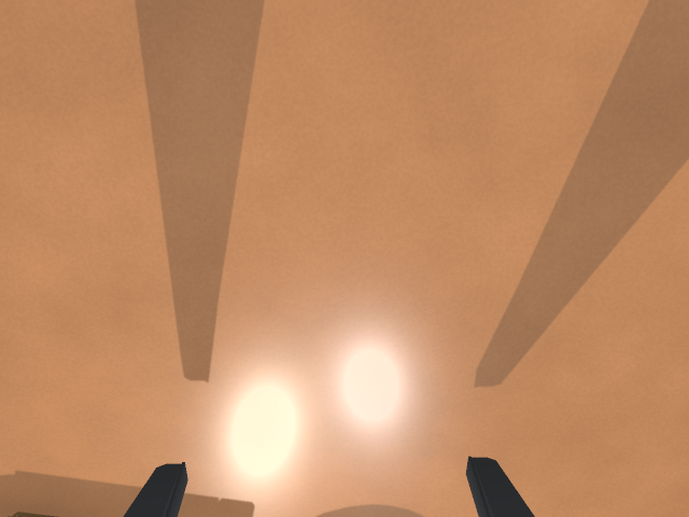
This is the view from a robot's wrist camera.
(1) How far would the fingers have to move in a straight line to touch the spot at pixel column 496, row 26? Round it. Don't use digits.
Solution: Eleven centimetres.
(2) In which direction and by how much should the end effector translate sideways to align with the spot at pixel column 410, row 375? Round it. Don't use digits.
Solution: Right: two centimetres.
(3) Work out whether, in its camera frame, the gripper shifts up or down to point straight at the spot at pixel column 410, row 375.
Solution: Up.
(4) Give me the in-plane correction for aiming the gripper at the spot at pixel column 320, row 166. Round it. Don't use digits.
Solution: Left: zero centimetres, then up: seven centimetres.
